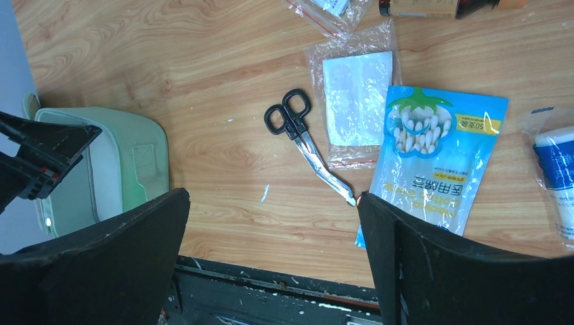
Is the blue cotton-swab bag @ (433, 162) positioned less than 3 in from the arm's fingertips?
No
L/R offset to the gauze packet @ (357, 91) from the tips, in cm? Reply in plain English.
The side-to-side move that centers the gripper on the gauze packet @ (357, 91) is 7.8 cm to the right.
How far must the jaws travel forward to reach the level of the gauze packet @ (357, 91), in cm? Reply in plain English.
The forward distance from the fingertips along the approach axis to the gauze packet @ (357, 91) is 15.5 cm.
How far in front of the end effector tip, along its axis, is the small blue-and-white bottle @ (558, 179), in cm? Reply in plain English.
Along where the gripper points, the separation between its tips and the small blue-and-white bottle @ (558, 179) is 4.3 cm.
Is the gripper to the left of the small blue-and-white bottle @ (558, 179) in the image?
Yes
